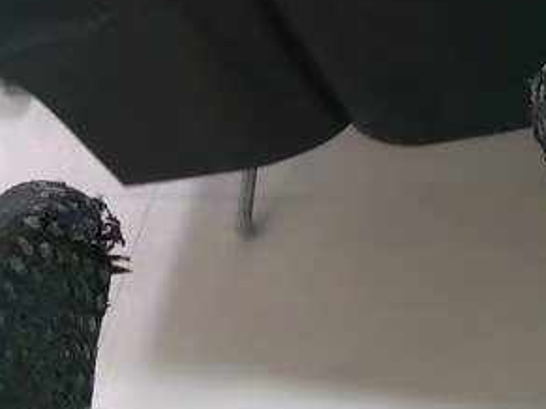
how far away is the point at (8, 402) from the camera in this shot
7.1 centimeters.
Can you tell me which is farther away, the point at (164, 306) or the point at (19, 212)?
The point at (164, 306).
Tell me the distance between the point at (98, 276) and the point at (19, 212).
1.4 centimeters.
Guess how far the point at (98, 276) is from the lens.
9.6 centimeters.
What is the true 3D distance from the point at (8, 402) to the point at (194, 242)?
95.6 centimeters.
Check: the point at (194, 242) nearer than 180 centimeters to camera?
Yes.
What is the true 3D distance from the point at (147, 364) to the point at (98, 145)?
35.8 centimeters.
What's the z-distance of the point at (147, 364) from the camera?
89.8 centimeters.
